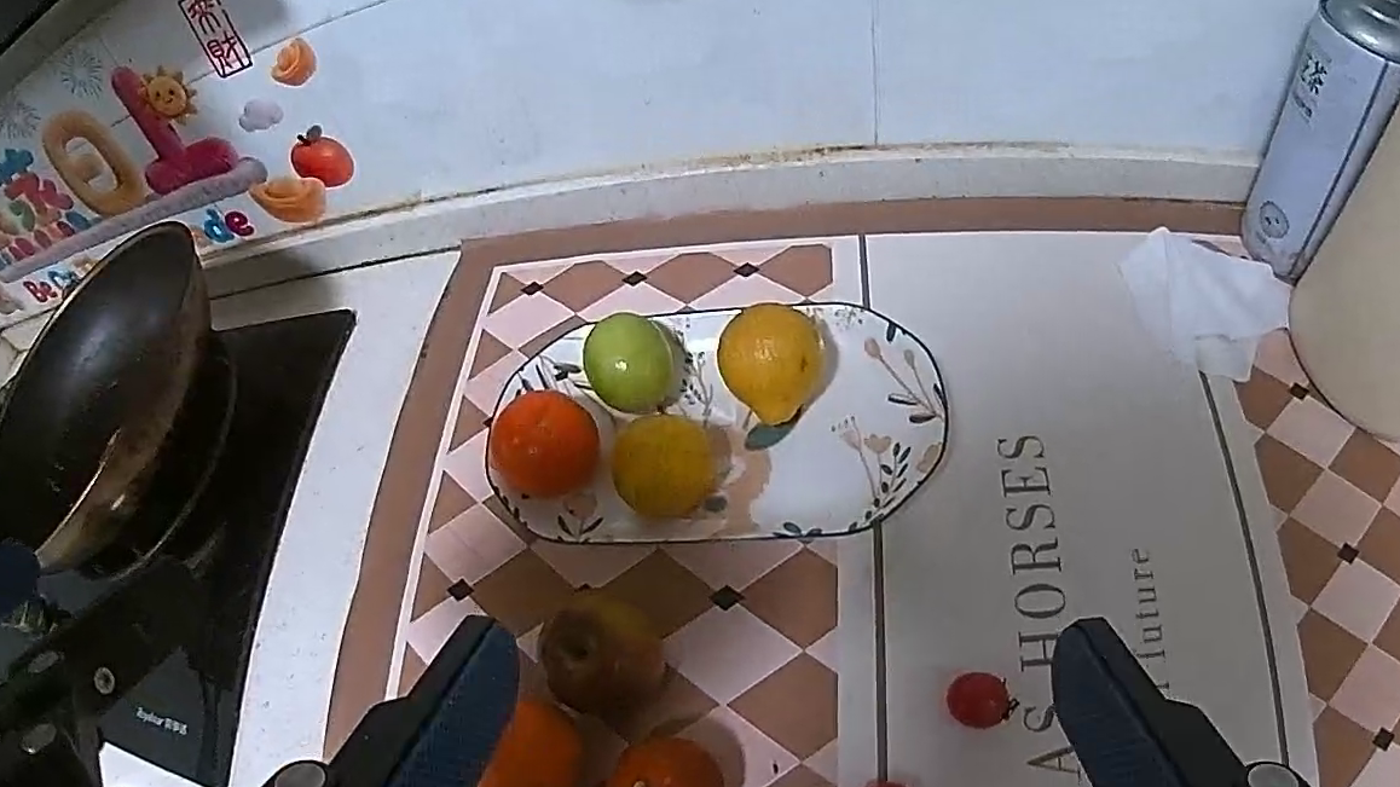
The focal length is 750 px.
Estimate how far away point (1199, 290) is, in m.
0.46
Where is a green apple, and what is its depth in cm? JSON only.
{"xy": [629, 351], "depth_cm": 42.6}
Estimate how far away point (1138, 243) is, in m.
0.50
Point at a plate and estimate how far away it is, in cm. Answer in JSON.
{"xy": [871, 438], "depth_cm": 43.4}
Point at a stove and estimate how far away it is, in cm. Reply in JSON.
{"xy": [179, 722], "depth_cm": 37.3}
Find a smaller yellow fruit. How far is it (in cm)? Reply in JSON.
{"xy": [770, 346], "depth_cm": 40.8}
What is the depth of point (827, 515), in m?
0.41
